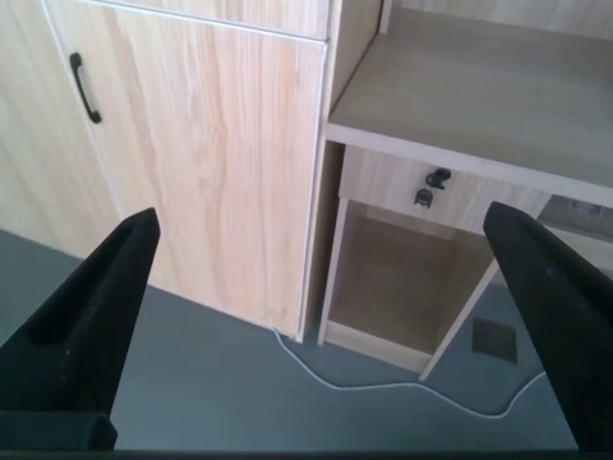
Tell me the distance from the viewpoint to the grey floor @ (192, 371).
102.3 cm.
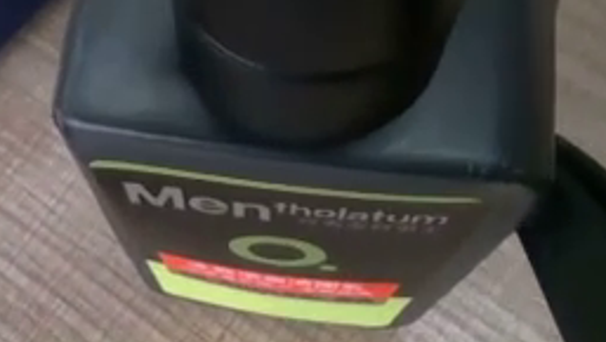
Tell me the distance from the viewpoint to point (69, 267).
17.3 cm.
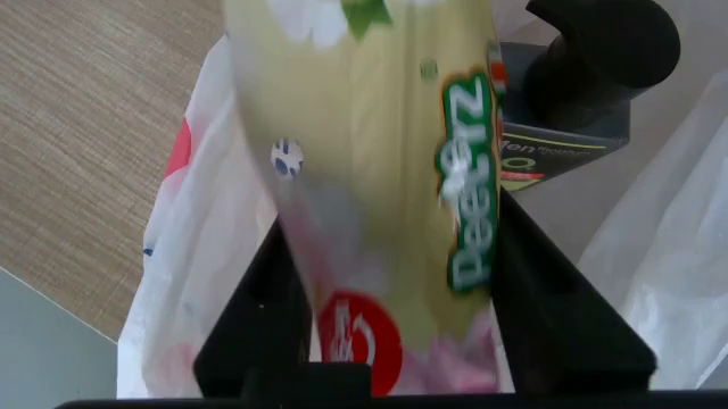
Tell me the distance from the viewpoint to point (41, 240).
19.2 cm.
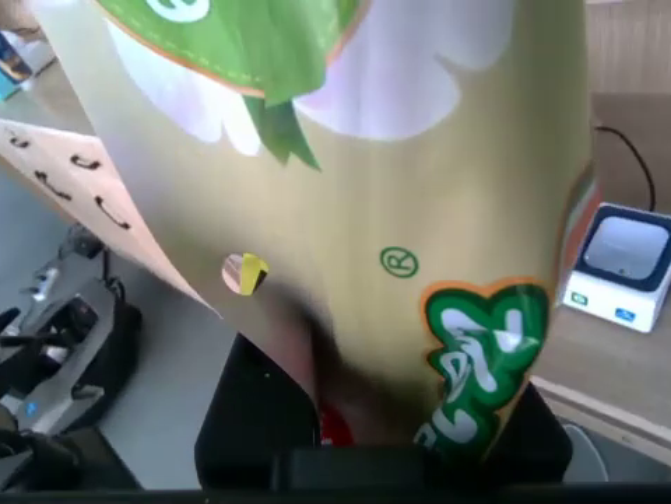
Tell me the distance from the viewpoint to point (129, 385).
168.4 cm.
